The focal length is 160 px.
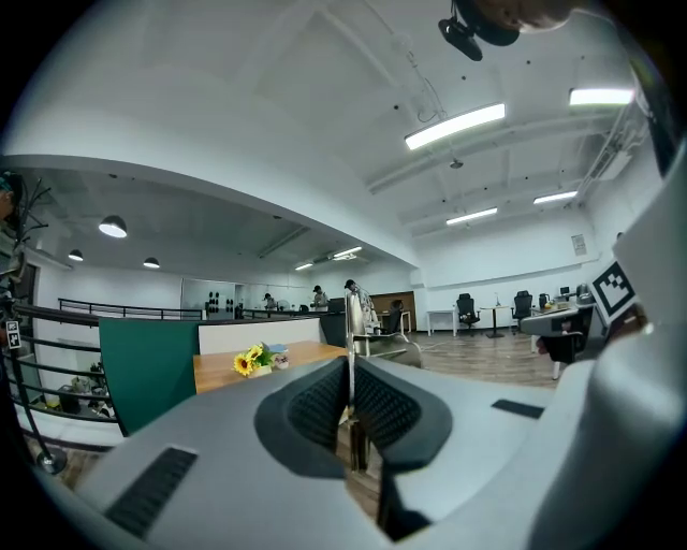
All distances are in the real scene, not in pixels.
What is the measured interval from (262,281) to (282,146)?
475.7cm

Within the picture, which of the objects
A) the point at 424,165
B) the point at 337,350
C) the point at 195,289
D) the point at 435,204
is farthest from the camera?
the point at 195,289

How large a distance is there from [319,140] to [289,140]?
619 mm

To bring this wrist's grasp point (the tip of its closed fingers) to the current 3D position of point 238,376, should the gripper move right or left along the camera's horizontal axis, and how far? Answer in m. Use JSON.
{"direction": "left", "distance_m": 0.520}

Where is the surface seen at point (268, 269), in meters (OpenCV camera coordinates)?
(-2.800, -0.225, 5.692)

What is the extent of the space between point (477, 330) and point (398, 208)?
4057 mm

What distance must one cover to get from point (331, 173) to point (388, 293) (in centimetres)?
437.9

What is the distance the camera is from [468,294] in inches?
155.71

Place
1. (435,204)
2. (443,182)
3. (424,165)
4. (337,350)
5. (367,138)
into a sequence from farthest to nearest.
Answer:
(435,204), (443,182), (424,165), (367,138), (337,350)

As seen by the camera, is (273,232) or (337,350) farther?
(273,232)

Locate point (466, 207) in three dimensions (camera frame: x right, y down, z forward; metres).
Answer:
(3.157, -1.743, 3.423)

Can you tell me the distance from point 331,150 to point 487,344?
15.816 feet

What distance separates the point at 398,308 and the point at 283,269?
4.940 meters

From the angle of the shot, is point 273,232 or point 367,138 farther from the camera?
point 273,232

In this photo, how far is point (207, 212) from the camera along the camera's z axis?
3.280 m

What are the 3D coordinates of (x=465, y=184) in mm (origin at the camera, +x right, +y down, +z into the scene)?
(2651, -1995, 2778)

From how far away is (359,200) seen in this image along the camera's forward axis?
281.9cm

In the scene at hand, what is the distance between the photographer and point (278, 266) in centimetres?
590.5

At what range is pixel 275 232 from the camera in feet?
15.772

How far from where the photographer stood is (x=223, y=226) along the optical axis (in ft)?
13.248

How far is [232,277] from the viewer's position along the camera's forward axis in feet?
17.189

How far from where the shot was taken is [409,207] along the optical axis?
3841 mm

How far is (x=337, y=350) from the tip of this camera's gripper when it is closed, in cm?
117.0

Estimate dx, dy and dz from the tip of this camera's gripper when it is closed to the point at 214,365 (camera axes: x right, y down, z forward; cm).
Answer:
(-74.3, 46.0, 58.7)

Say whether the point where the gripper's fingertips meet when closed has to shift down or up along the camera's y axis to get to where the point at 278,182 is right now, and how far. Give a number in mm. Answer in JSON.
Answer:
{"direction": "up", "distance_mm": 1103}

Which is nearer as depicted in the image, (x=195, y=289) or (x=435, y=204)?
(x=435, y=204)

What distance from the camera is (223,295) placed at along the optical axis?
5010mm
